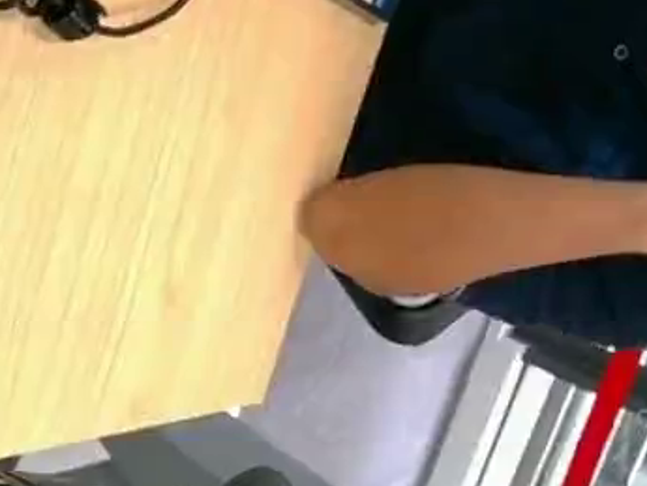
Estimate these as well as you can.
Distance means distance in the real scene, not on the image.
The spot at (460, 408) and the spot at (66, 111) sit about 290.7 centimeters from each other.
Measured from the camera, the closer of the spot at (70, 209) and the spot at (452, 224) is the spot at (70, 209).
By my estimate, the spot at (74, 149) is 41.2 centimeters from the camera.
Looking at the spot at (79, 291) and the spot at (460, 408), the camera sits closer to the spot at (79, 291).
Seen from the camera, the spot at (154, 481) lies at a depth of 132.6 centimeters.
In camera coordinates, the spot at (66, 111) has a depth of 40.0 centimeters.
